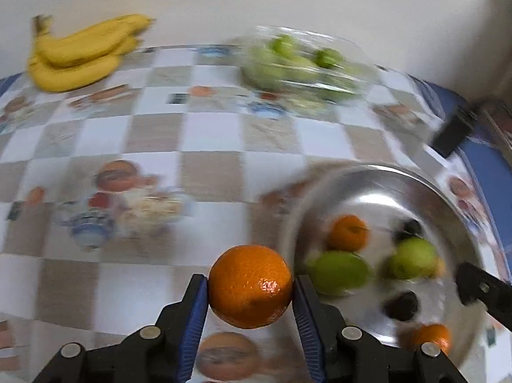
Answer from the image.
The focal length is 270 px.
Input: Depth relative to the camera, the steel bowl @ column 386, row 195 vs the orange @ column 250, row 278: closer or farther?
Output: Farther.
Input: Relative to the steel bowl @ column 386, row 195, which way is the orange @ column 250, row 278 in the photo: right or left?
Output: Left.
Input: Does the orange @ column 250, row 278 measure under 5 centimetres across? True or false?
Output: True.
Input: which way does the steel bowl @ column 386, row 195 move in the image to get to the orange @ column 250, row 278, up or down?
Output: Down.
